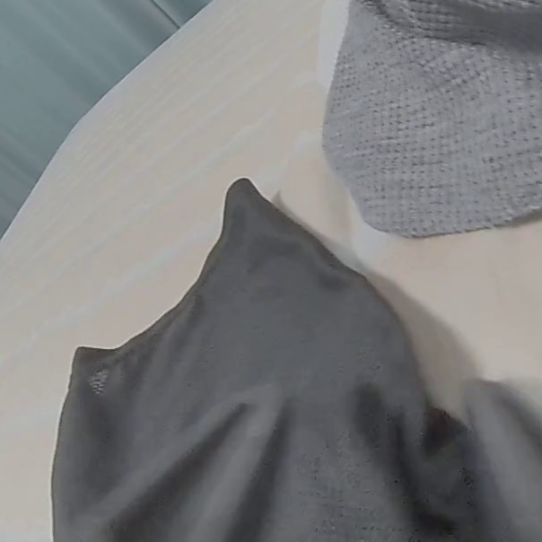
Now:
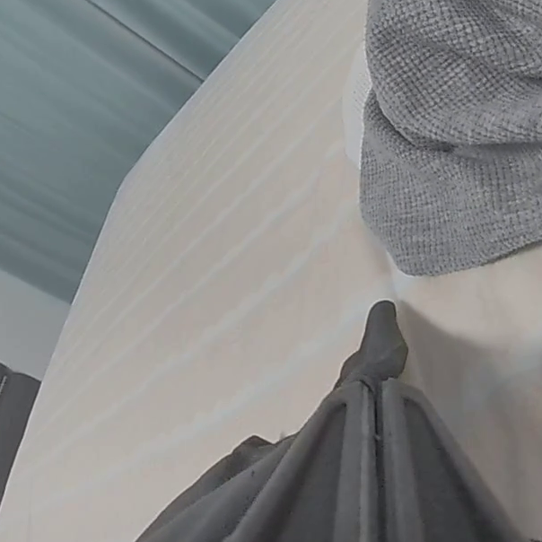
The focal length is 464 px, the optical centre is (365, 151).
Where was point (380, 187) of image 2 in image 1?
[356, 101]
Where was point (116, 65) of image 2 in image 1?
[93, 1]
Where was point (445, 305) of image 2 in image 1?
[434, 284]
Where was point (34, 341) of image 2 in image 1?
out of view
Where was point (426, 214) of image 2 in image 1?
[423, 139]
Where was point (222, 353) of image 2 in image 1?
[118, 312]
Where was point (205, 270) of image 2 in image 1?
[126, 213]
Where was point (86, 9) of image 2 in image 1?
out of view
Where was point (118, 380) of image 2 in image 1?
[13, 329]
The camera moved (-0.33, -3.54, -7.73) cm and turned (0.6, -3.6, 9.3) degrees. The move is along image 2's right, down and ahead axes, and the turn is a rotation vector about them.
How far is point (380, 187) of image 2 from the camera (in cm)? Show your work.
In image 1: (356, 101)
Lens distortion: small
Corrected for the turn = (356, 101) rotated by (-0.6, 3.6, -9.3) degrees = (377, 106)
Parallax in y = 106 - 187 = -81 px
Pixels from centre = 106 - 151 = -45 px
Depth = (focal length * move down - pixels from centre * move ahead) / parallax = (464 * (-3.54) - (-45) * (-7.73)) / (-81) = (-1642.56 - 347.85) / (-81) = -1990.41 / (-81) = 24.6 cm
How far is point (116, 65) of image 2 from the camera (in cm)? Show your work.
In image 1: (93, 1)
Lens distortion: too large to triangulate
Estimated depth ≈ 150.7 cm
